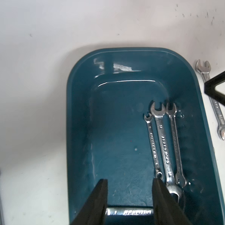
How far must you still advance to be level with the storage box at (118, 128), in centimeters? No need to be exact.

11 centimeters.

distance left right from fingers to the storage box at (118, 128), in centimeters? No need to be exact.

Left by 2 centimeters.

